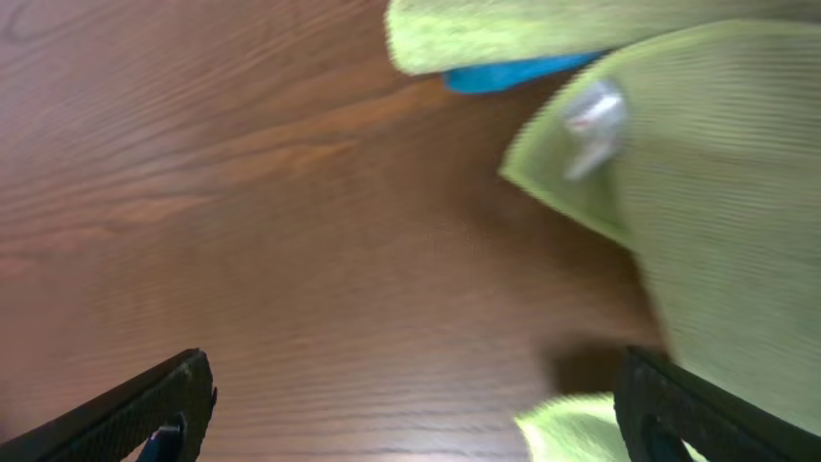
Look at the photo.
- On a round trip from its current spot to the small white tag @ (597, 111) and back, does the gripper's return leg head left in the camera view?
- yes
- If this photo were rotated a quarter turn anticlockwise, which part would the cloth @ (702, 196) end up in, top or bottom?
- top
